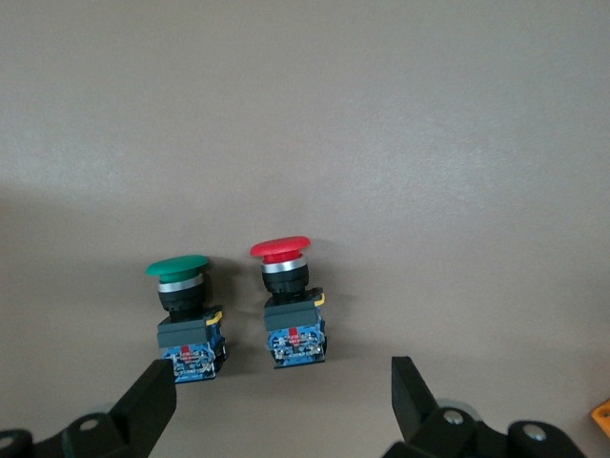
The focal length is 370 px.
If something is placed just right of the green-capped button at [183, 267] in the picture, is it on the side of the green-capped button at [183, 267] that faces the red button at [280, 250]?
yes
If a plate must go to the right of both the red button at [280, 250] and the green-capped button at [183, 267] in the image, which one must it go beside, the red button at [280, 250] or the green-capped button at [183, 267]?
the red button
